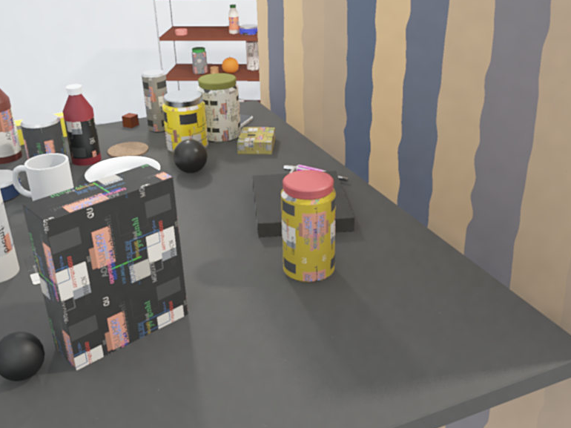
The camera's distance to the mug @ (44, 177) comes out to 43.8 inches.
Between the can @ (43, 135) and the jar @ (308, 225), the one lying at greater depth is the can.
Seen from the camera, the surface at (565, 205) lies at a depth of 31.8 inches.
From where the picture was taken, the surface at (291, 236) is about 35.8 inches away.
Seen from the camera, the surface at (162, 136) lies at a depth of 58.1 inches.
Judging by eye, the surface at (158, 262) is 32.0 inches from the camera.
